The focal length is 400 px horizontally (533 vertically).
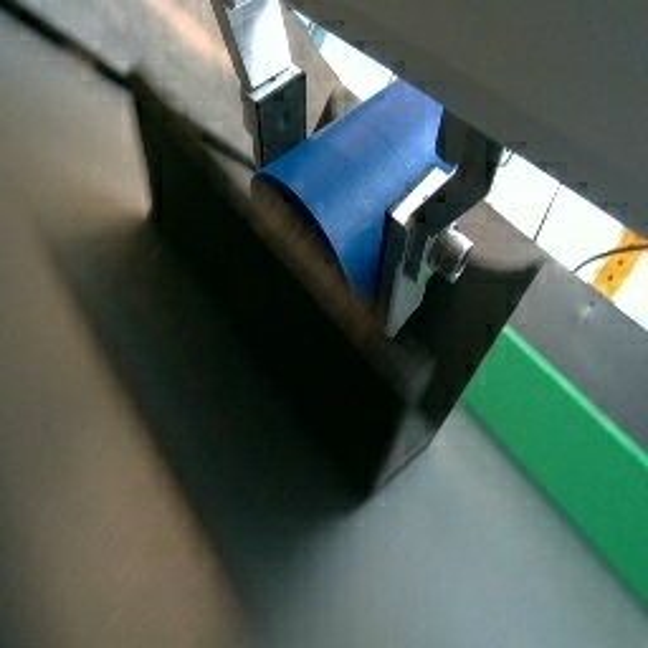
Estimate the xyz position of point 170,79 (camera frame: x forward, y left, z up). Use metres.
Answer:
(0.330, 0.123, 0.154)

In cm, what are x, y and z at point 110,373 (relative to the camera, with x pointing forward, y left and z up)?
(8.7, 4.6, -0.8)

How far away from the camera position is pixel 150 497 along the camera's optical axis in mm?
72

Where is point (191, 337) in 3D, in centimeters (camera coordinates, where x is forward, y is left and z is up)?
(11.8, 3.8, -0.3)

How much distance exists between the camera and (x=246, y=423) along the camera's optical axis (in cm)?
10.6

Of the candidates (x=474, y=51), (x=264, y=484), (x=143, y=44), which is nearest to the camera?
(x=474, y=51)

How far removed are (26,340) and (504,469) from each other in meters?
0.24

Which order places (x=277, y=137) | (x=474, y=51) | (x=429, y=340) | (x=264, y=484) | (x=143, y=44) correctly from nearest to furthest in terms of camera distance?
(x=474, y=51)
(x=264, y=484)
(x=277, y=137)
(x=429, y=340)
(x=143, y=44)

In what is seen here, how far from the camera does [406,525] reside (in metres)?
0.12

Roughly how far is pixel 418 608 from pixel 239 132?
38.0cm

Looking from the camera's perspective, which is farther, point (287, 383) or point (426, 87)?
point (287, 383)

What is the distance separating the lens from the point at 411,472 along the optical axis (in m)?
0.15

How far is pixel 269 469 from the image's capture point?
0.324 ft

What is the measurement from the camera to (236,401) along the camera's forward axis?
0.11 meters

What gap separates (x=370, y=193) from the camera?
0.12 m

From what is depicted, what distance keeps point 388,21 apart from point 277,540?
0.08 m

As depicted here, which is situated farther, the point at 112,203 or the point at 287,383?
the point at 112,203

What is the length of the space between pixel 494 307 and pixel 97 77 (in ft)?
0.92

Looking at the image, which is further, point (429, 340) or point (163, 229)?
point (429, 340)

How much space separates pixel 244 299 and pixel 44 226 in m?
0.06

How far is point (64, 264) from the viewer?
0.338 ft

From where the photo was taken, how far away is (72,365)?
3.19 inches

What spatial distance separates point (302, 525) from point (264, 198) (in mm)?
76
